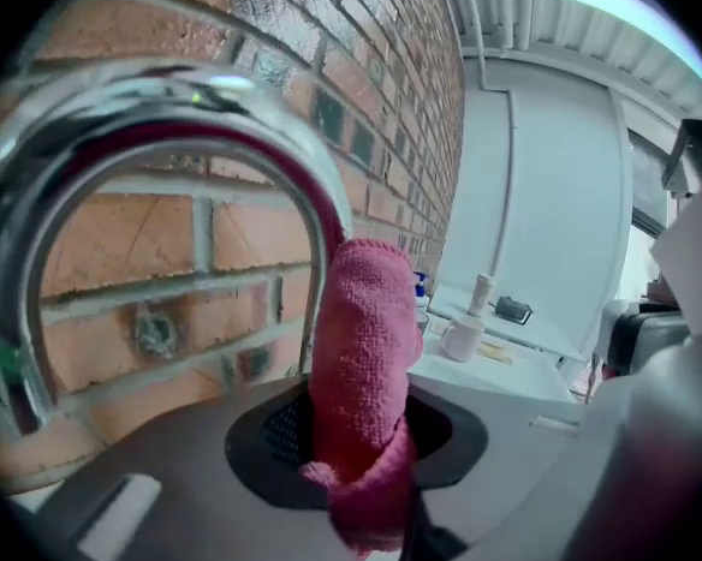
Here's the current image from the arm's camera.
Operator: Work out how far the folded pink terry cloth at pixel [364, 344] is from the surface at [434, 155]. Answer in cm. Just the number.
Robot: 62.4
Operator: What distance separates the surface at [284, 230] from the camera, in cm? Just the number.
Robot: 14.7
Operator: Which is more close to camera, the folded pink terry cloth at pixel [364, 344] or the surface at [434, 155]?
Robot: folded pink terry cloth at pixel [364, 344]
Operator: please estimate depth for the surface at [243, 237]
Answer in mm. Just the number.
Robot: 118
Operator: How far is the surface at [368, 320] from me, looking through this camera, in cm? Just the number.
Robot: 6.1
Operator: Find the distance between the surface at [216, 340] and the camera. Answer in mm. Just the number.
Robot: 119
